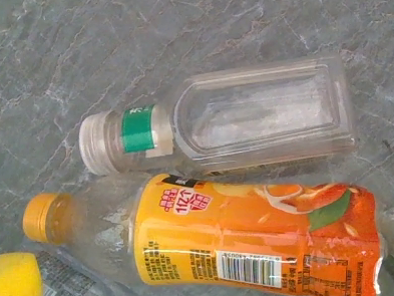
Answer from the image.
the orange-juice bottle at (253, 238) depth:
19.6 centimeters
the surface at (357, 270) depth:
18.1 centimeters
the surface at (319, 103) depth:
20.4 centimeters
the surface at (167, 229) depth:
20.8 centimeters
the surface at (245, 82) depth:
21.7 centimeters
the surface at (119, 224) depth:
21.8 centimeters
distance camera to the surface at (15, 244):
29.8 centimeters
